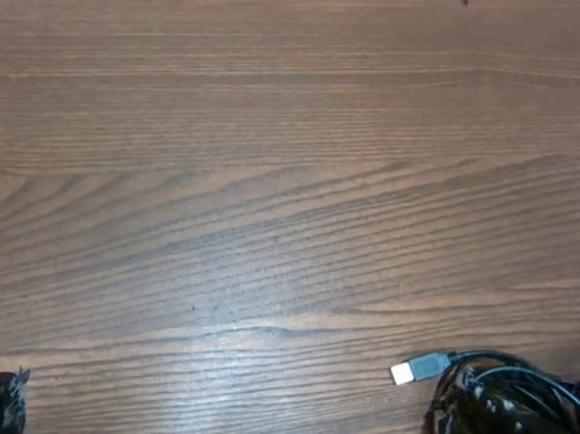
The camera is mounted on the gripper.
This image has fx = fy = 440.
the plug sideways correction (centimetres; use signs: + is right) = 13
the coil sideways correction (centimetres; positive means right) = 21
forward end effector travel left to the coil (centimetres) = 16
